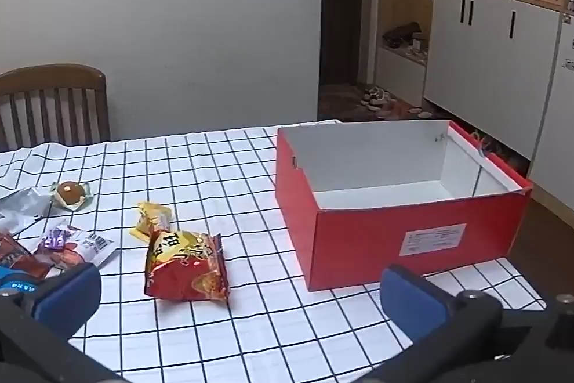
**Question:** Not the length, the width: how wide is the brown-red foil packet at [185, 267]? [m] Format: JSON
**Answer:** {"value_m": 0.081}

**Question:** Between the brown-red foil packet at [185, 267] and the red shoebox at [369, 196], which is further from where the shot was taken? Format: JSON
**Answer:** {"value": "red shoebox"}

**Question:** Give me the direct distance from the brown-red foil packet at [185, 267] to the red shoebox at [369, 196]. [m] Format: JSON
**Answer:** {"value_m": 0.319}

